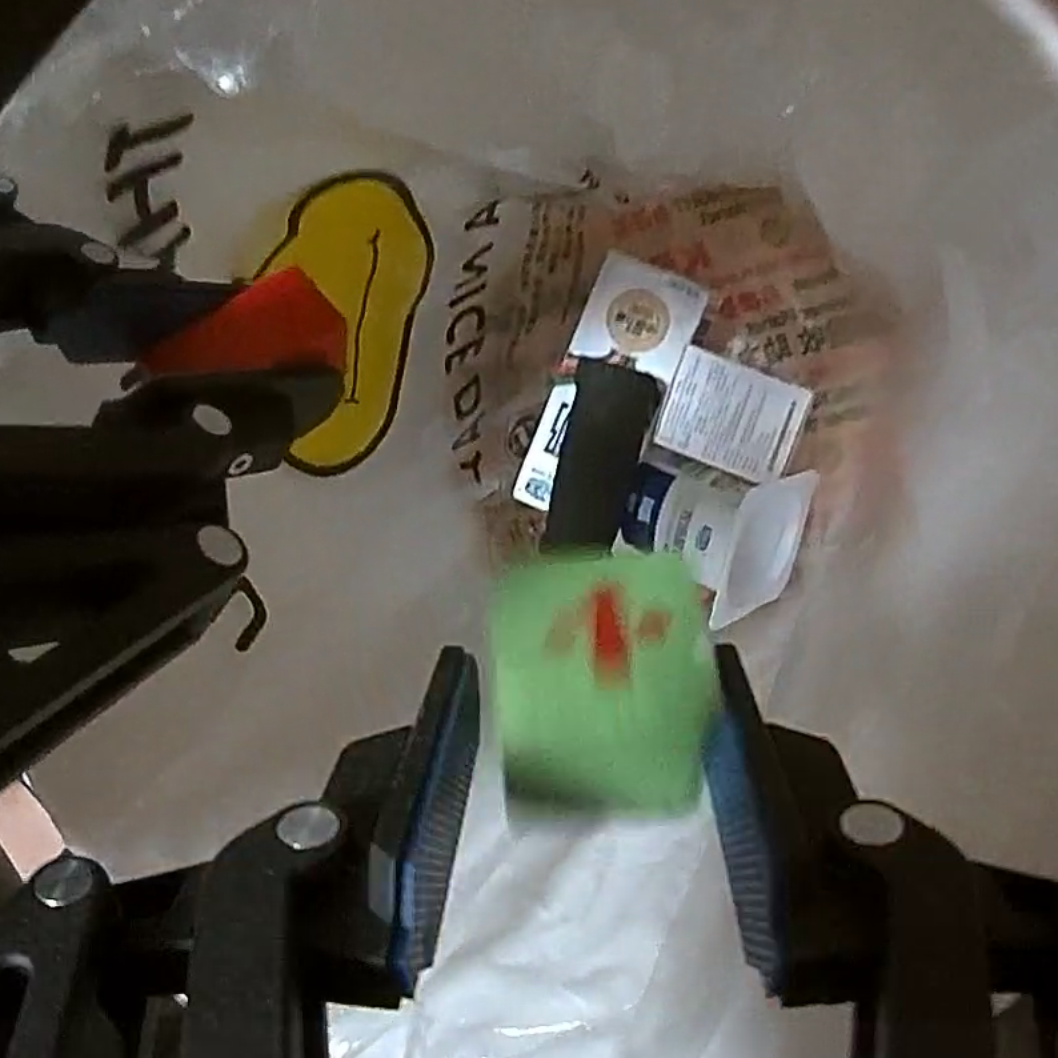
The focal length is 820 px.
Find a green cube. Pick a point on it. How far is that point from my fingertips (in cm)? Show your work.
Where the fingertips would meet: pixel (592, 703), depth ≈ 12.9 cm
Green cube: pixel (605, 682), depth ≈ 9.6 cm
Forward = object depth - fingertip depth = 9.6 - 12.9 = -3.3 cm
Right of the fingertips ≈ 0.1 cm
Down from the fingertips ≈ -1.2 cm
Straight-line distance = sqrt(forward^2 + right^2 + down^2) = sqrt((-3.3)^2 + 0.1^2 + (-1.2)^2) = 3.5 cm
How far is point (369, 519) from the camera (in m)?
0.292
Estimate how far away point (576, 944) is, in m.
0.180
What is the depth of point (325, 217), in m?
0.233
